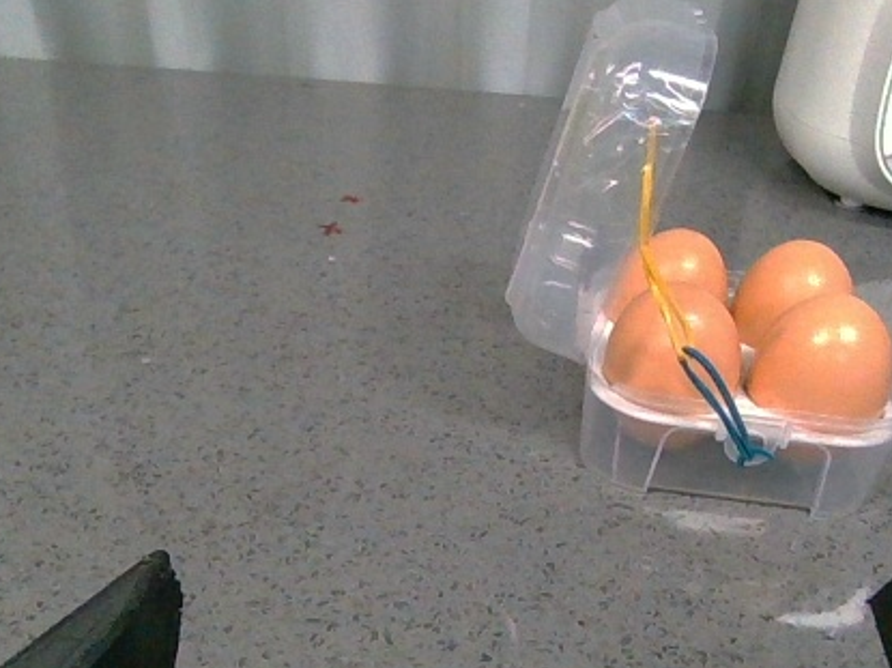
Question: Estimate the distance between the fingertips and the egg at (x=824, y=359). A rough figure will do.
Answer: 7 inches

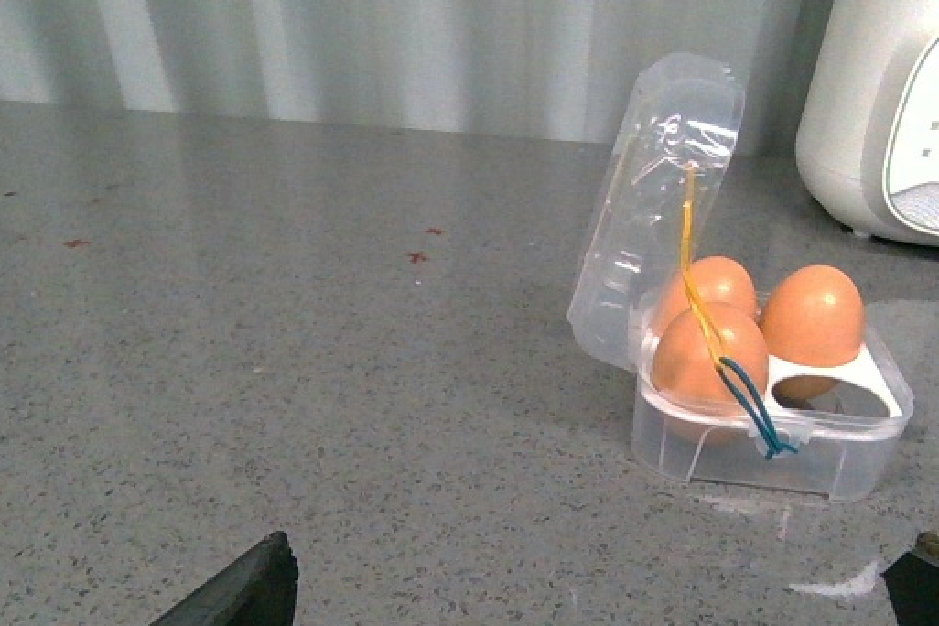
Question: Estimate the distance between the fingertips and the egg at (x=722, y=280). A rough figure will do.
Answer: 8 inches

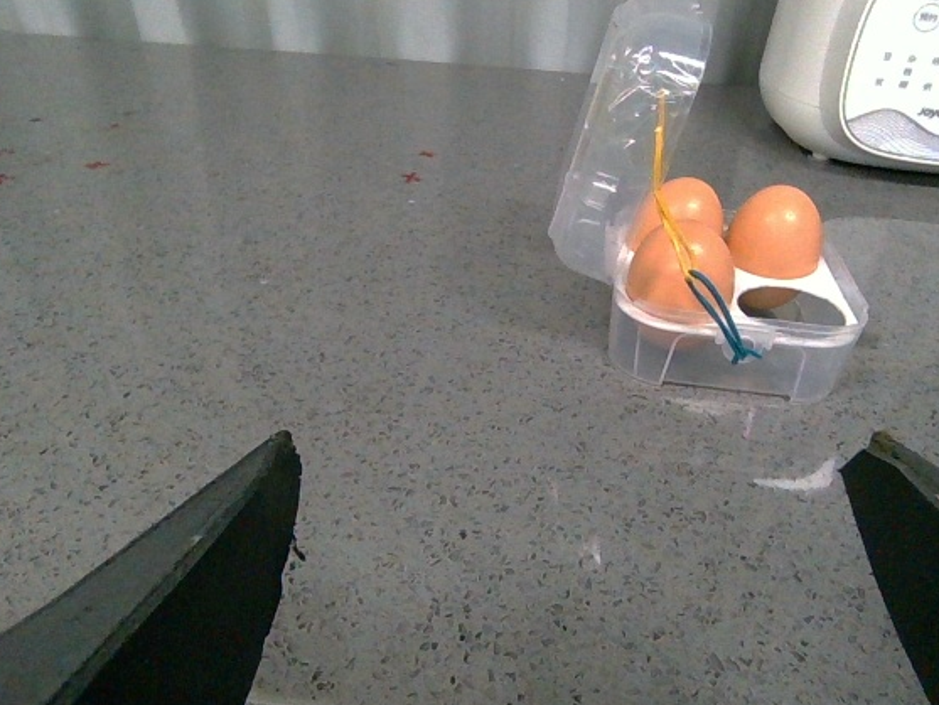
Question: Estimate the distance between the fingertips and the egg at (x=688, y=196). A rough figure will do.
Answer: 8 inches

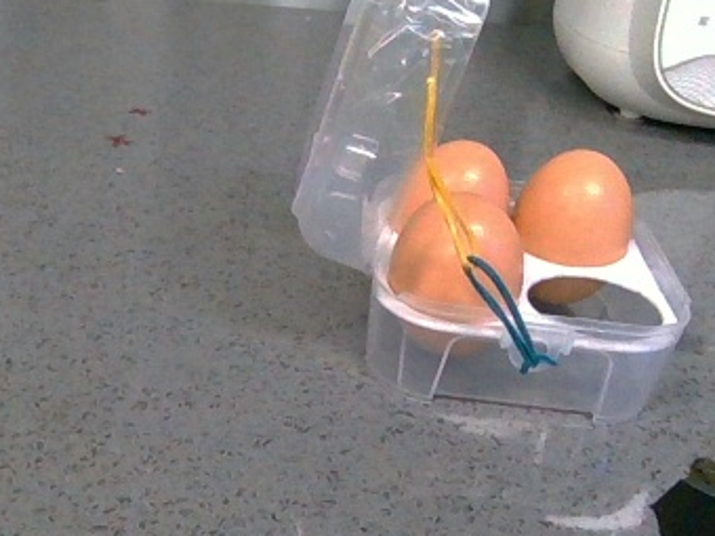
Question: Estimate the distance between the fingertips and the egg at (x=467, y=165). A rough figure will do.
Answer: 9 inches

